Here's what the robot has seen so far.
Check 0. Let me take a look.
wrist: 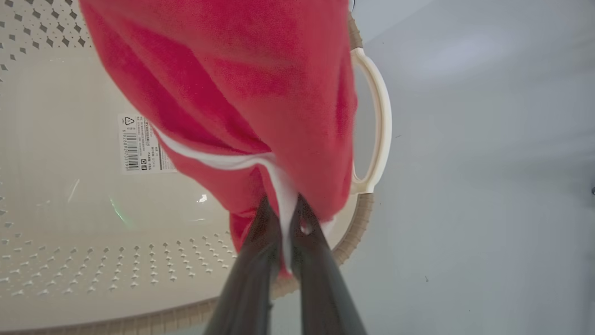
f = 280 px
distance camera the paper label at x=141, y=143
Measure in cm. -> Around 26.8 centimetres.
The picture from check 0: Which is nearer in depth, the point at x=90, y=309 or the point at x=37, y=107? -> The point at x=90, y=309.
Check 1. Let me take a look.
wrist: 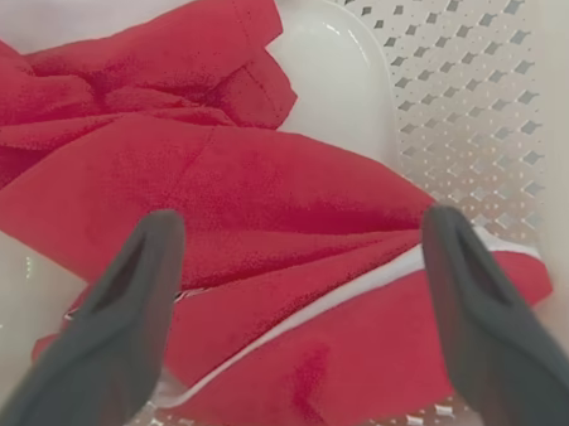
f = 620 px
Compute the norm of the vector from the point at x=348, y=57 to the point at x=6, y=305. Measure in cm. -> Around 19.2 centimetres.
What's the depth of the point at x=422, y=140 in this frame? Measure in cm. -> Around 27.2 centimetres.
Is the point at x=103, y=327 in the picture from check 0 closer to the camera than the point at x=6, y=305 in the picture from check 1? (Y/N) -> Y.
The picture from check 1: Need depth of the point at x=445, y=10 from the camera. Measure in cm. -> Around 23.8 centimetres.
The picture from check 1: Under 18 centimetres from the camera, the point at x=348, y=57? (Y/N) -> N.
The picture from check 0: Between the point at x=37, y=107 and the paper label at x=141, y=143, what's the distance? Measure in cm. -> Around 9.2 centimetres.
